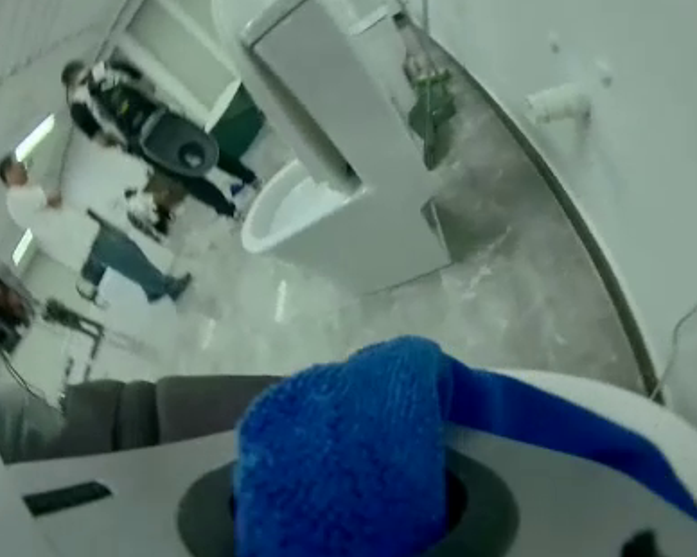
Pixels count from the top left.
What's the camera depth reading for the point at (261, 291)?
1.37 metres

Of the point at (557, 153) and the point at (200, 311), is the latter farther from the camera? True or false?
true

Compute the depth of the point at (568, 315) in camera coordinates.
0.53 metres

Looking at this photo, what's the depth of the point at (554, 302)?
0.56 metres

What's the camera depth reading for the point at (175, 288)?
2.25 metres

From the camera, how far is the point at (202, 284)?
1.96 metres

